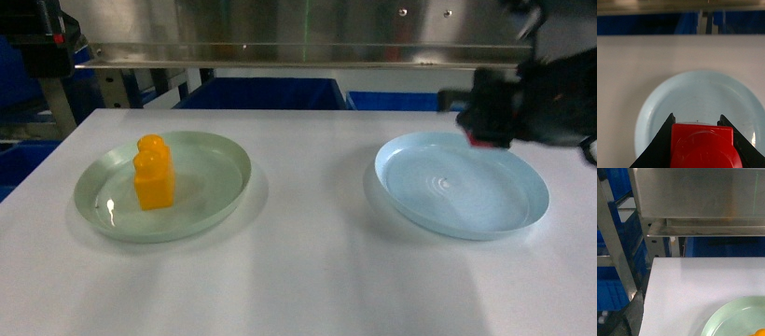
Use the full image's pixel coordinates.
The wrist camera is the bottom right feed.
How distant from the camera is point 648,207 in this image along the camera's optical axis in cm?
28.9

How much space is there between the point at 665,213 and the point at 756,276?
0.193 meters

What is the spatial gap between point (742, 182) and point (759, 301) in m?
0.175

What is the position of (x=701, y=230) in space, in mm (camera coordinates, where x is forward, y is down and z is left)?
(326, -36, -34)

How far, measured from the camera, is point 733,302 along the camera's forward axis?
0.933ft

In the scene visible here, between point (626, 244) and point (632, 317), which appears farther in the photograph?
point (626, 244)

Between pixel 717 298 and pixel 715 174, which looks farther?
pixel 717 298

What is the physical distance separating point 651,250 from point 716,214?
29.1cm

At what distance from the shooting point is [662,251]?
1.776 feet

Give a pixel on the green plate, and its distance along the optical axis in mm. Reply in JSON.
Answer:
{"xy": [749, 313], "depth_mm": 281}

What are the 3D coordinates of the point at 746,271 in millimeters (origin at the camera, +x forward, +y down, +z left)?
(354, 36, -121)

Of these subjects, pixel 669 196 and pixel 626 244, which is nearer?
pixel 669 196

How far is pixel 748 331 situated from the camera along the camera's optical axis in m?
0.262

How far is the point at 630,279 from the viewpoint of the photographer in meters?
0.578

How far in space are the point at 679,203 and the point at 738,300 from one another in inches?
6.50

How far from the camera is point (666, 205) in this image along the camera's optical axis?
285 millimetres

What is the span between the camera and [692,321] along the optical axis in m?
0.285

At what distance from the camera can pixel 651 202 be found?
0.936ft
